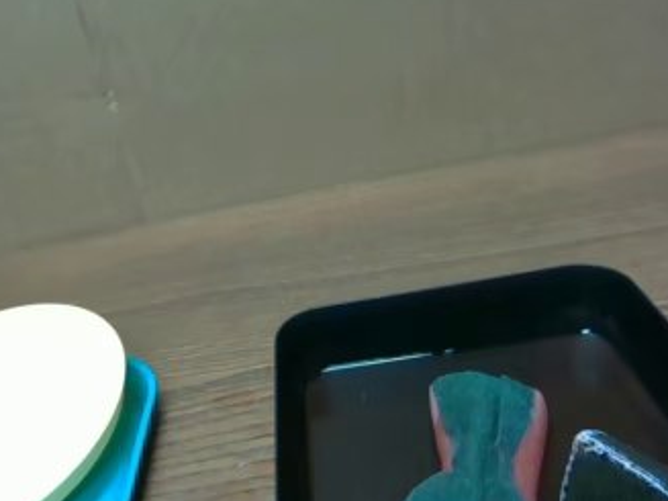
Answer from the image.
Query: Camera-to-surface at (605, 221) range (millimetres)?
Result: Roughly 501 mm.
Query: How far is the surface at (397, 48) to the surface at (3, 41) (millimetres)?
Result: Roughly 349 mm.
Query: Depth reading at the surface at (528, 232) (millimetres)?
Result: Roughly 503 mm.
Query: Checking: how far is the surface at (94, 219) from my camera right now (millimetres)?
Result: Roughly 634 mm.
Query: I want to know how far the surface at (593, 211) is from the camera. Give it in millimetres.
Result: Roughly 515 mm.
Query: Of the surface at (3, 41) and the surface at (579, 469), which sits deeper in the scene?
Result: The surface at (3, 41).
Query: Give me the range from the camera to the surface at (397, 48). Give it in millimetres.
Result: Roughly 581 mm.
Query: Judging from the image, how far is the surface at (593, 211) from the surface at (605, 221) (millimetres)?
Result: Roughly 17 mm.
